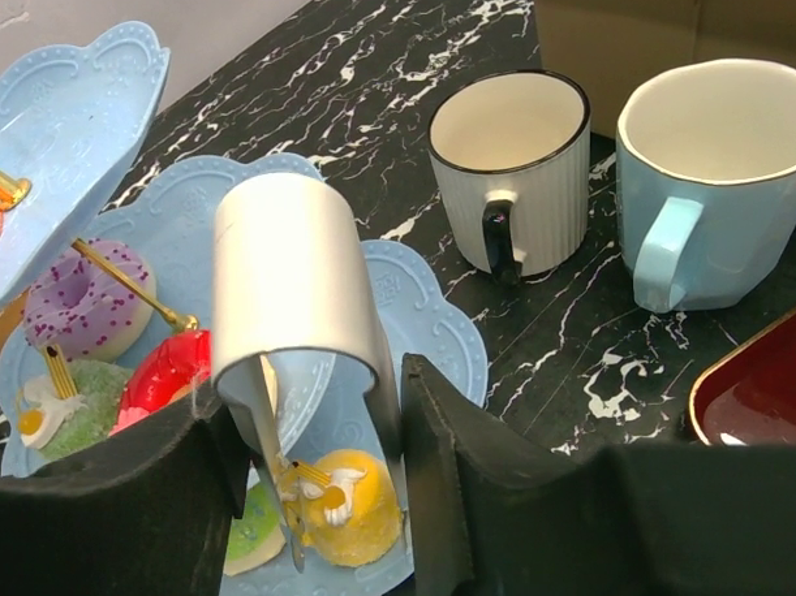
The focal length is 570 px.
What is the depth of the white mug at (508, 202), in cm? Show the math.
Real size ≈ 12.4 cm
Edges: (508, 73), (508, 283)
Size in pixels = 283 − 73 = 210 px
Depth = focal length × real size ÷ size in pixels = 570 × 12.4 ÷ 210 = 33.7 cm
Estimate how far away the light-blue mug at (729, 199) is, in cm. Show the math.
Real size ≈ 12.0 cm
Edges: (727, 59), (732, 305)
Size in pixels = √((732 − 727)² + (305 − 59)²) = 246 px
Depth = focal length × real size ÷ size in pixels = 570 × 12.0 ÷ 246 = 27.8 cm
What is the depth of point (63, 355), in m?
0.266
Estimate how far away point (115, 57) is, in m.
0.221
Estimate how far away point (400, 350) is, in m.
0.344
